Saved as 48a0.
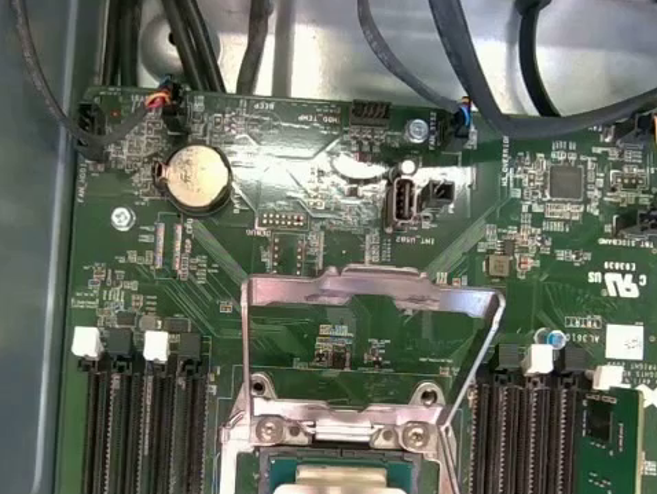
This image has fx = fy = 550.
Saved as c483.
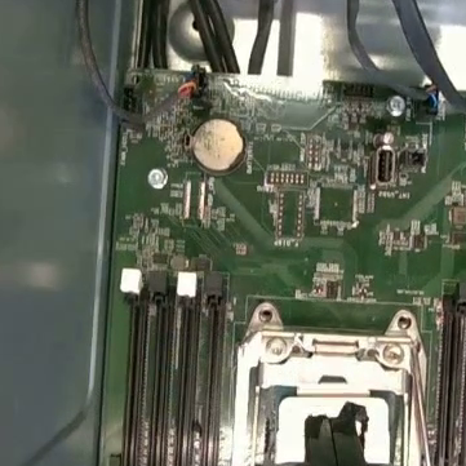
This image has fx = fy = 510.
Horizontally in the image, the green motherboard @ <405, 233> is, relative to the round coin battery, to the right.
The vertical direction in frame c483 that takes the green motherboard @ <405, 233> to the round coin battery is up.
